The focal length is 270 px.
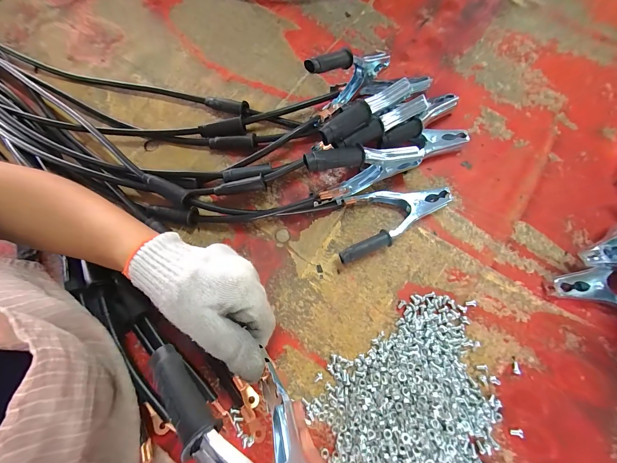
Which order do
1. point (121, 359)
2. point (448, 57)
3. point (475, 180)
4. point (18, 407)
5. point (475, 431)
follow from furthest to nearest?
point (448, 57) > point (475, 180) > point (475, 431) > point (121, 359) > point (18, 407)

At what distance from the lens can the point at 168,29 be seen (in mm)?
441

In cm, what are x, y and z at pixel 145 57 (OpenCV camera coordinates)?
(-26.3, -28.2, 43.0)

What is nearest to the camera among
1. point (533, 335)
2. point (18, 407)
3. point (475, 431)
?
point (18, 407)

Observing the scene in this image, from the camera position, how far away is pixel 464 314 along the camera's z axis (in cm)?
29.6

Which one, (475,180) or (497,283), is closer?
(497,283)

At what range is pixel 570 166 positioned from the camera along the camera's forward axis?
0.35 m

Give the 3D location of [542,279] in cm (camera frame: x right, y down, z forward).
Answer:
(27.2, 5.6, 30.9)

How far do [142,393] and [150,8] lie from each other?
1.899 feet

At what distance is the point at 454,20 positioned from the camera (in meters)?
0.43

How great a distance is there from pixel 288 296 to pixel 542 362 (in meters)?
0.28

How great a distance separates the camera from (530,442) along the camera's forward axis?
26.5 centimetres

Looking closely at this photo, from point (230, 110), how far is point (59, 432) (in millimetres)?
367

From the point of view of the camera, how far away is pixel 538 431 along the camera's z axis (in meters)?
0.27

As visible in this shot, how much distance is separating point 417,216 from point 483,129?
178mm

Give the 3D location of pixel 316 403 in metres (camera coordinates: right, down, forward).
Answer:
(0.008, 0.179, 0.276)

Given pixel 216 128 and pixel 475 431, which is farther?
pixel 216 128

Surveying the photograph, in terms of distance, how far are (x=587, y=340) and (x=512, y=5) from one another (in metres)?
0.52

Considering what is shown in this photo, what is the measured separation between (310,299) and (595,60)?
555mm

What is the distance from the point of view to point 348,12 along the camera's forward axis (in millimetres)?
436

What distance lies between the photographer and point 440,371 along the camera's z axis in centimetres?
27.1

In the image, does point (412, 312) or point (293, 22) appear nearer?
point (412, 312)

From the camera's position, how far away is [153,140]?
37.3 cm
